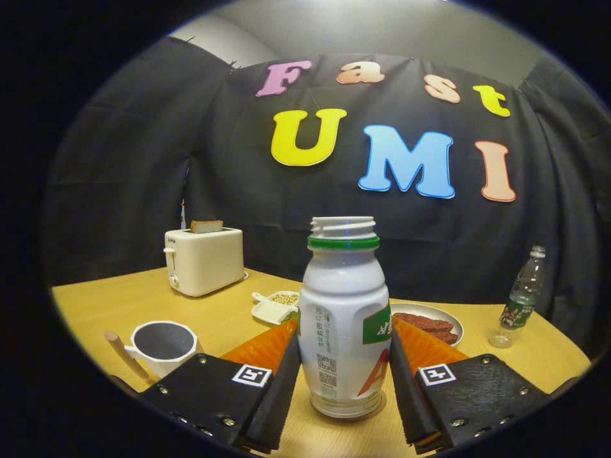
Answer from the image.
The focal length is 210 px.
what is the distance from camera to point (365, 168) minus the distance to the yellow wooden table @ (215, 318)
317 mm

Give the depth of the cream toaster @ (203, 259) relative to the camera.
432 mm

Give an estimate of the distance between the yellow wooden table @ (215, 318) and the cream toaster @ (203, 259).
159 mm

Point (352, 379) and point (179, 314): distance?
361 mm

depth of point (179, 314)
313 mm

